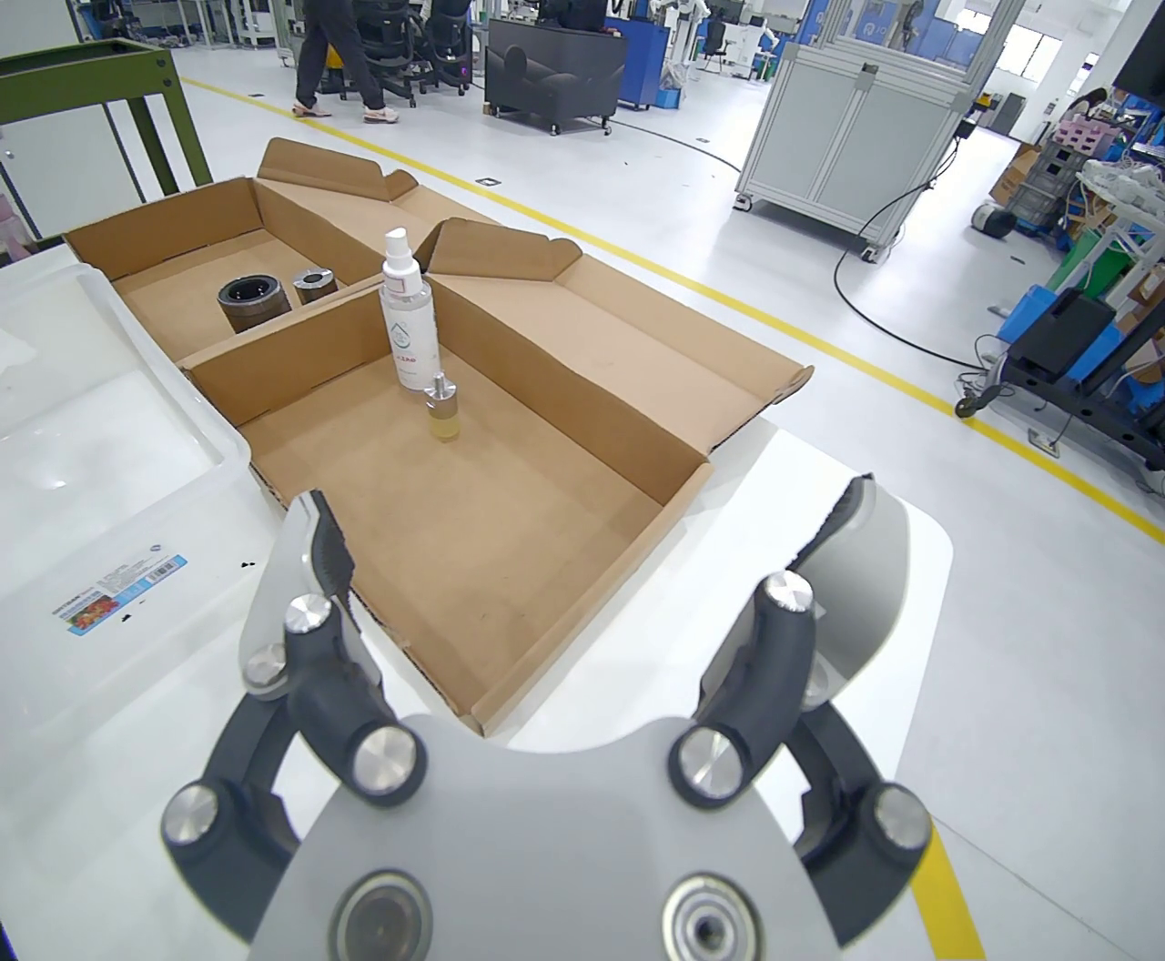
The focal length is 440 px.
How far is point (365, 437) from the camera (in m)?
0.36
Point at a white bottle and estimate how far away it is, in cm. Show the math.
Position in the image: (406, 298)
Edges: (394, 229), (423, 389)
Apparent size = √((423 - 394)² + (389 - 229)²) = 163 px
Actual size ≈ 13.3 cm
Depth = focal length · actual size / apparent size = 440 · 13.3 / 163 = 35.9 cm
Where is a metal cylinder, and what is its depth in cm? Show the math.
Position in the image: (252, 298)
Edges: (224, 312), (282, 286)
Apparent size = √((282 - 224)² + (312 - 286)²) = 64 px
Actual size ≈ 4.9 cm
Depth = focal length · actual size / apparent size = 440 · 4.9 / 64 = 33.7 cm
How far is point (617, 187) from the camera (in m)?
2.59
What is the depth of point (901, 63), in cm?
180.8
